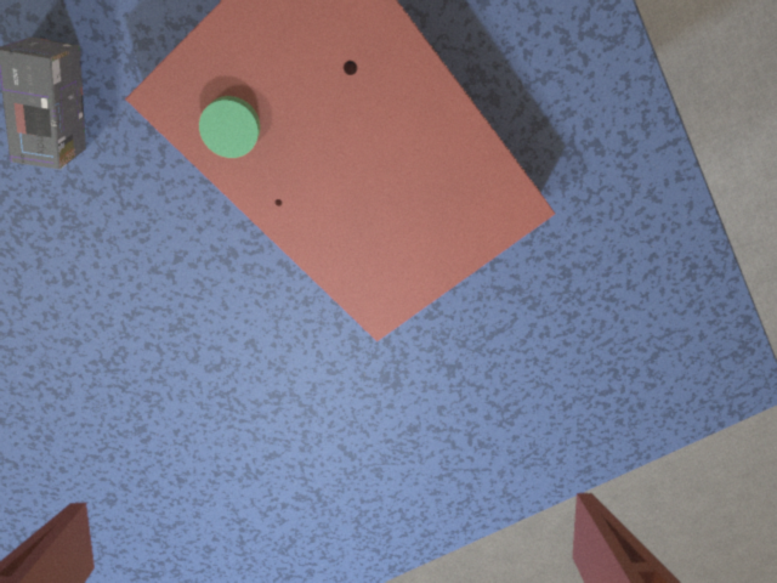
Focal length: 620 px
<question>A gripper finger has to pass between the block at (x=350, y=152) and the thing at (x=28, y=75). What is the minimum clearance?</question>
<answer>about 4 centimeters</answer>
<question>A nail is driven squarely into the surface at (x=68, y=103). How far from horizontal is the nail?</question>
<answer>about 0°</answer>
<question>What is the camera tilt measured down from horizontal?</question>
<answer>about 60°</answer>
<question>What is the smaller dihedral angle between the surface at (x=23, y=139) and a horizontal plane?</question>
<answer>about 0°</answer>
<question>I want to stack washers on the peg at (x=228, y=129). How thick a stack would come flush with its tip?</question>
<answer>about 1 centimeter</answer>
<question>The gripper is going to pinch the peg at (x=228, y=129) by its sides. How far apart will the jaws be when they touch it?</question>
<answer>about 3 centimeters</answer>
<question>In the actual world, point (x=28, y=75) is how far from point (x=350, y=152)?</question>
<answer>about 17 centimeters</answer>
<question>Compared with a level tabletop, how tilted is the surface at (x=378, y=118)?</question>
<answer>about 0°</answer>
